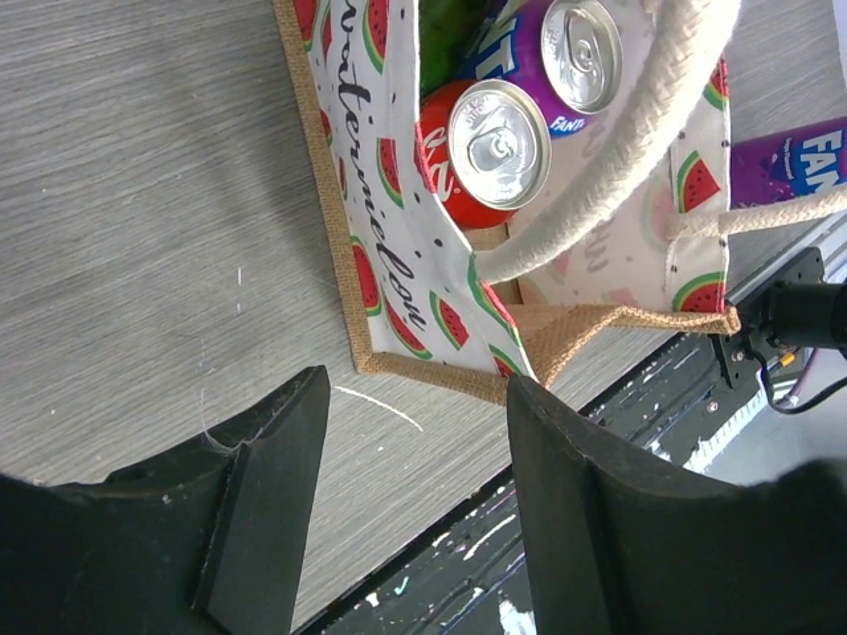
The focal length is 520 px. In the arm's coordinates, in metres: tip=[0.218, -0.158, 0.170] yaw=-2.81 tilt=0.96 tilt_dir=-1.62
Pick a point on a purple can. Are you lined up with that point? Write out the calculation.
Purple can: pixel (557, 49)
Spot straight below the gripper: (282, 342)
Offset right in the image ~ 0.093 m
Offset up in the image ~ 0.137 m
Image right, in the arm's axes = (cos(yaw), sin(yaw)) = (cos(-2.81), sin(-2.81)) = (-0.946, -0.326)
Image up, in the arm's axes = (-sin(yaw), cos(yaw)) = (0.326, -0.946)
Move = offset right * image right + offset up * image up = 0.093 * (-0.946, -0.326) + 0.137 * (0.326, -0.946) = (-0.043, -0.160) m
New position = tip + move = (0.218, -0.158) + (-0.043, -0.160) = (0.175, -0.318) m
Distance to move = sqrt((-0.043)**2 + (-0.160)**2) = 0.166 m
Lined up (within 0.02 m)? 0.166 >= 0.02, so no
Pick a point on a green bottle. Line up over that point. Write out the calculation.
Green bottle: pixel (451, 29)
Spot straight below the gripper: (282, 342)
Offset right in the image ~ 0.056 m
Offset up in the image ~ 0.150 m
Image right, in the arm's axes = (cos(yaw), sin(yaw)) = (cos(-2.81), sin(-2.81)) = (-0.946, -0.326)
Image up, in the arm's axes = (-sin(yaw), cos(yaw)) = (0.326, -0.946)
Move = offset right * image right + offset up * image up = 0.056 * (-0.946, -0.326) + 0.150 * (0.326, -0.946) = (-0.004, -0.160) m
New position = tip + move = (0.218, -0.158) + (-0.004, -0.160) = (0.214, -0.318) m
Distance to move = sqrt((-0.004)**2 + (-0.160)**2) = 0.160 m
Lined up before the move (within 0.02 m)? 0.160 >= 0.02, so no
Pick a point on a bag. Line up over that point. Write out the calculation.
Bag: pixel (440, 314)
Spot straight below the gripper: (282, 342)
Offset right in the image ~ 0.037 m
Offset up in the image ~ 0.019 m
Image right, in the arm's axes = (cos(yaw), sin(yaw)) = (cos(-2.81), sin(-2.81)) = (-0.946, -0.326)
Image up, in the arm's axes = (-sin(yaw), cos(yaw)) = (0.326, -0.946)
Move = offset right * image right + offset up * image up = 0.037 * (-0.946, -0.326) + 0.019 * (0.326, -0.946) = (-0.029, -0.030) m
New position = tip + move = (0.218, -0.158) + (-0.029, -0.030) = (0.189, -0.188) m
Distance to move = sqrt((-0.029)**2 + (-0.030)**2) = 0.042 m
Lined up before the move (within 0.02 m)? 0.042 >= 0.02, so no
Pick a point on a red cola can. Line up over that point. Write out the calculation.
Red cola can: pixel (483, 152)
Spot straight below the gripper: (282, 342)
Offset right in the image ~ 0.054 m
Offset up in the image ~ 0.085 m
Image right, in the arm's axes = (cos(yaw), sin(yaw)) = (cos(-2.81), sin(-2.81)) = (-0.946, -0.326)
Image up, in the arm's axes = (-sin(yaw), cos(yaw)) = (0.326, -0.946)
Move = offset right * image right + offset up * image up = 0.054 * (-0.946, -0.326) + 0.085 * (0.326, -0.946) = (-0.023, -0.098) m
New position = tip + move = (0.218, -0.158) + (-0.023, -0.098) = (0.195, -0.256) m
Distance to move = sqrt((-0.023)**2 + (-0.098)**2) = 0.101 m
Lined up before the move (within 0.02 m)? 0.101 >= 0.02, so no
